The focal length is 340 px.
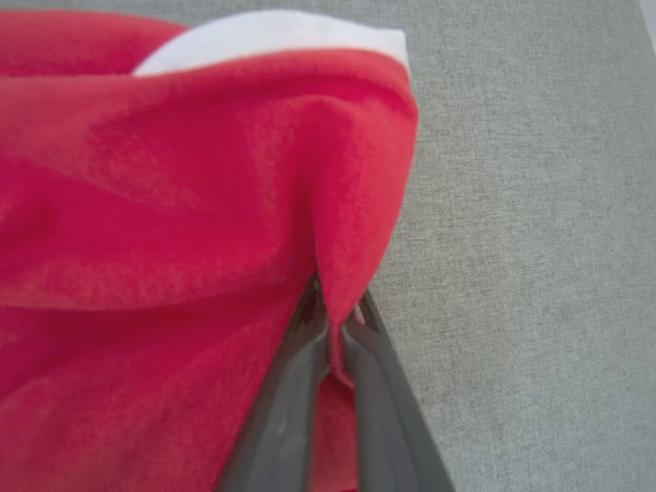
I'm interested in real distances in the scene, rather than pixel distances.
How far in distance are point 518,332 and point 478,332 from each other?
0.064 ft

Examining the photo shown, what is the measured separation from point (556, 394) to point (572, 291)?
0.046 meters

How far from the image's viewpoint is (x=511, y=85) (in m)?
0.161

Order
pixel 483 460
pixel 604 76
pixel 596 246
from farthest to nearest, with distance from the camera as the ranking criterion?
pixel 604 76, pixel 596 246, pixel 483 460

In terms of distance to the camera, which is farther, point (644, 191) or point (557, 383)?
point (644, 191)

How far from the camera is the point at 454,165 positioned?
0.475 ft

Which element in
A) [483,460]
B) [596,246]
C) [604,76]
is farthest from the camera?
[604,76]

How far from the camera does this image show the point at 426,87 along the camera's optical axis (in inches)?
5.88

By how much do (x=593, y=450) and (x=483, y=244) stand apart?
0.102 meters

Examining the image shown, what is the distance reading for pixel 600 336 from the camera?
0.476ft

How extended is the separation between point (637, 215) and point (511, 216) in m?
0.081

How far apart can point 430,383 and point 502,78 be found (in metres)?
0.148

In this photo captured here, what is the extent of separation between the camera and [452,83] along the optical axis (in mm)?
153

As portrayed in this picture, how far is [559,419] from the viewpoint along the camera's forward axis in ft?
0.442

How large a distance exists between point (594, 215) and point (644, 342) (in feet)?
0.216

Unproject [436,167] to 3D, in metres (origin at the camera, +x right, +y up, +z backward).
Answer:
(0.047, 0.034, -0.143)

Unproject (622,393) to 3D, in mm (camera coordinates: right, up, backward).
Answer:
(135, -68, -143)

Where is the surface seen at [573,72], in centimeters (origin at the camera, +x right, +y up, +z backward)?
(13.5, 9.5, -17.3)

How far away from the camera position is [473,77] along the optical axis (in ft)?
0.512

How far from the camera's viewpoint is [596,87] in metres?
0.175

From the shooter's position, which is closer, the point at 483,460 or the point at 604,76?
the point at 483,460

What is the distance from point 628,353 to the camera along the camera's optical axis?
147 mm

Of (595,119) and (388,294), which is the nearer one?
(388,294)
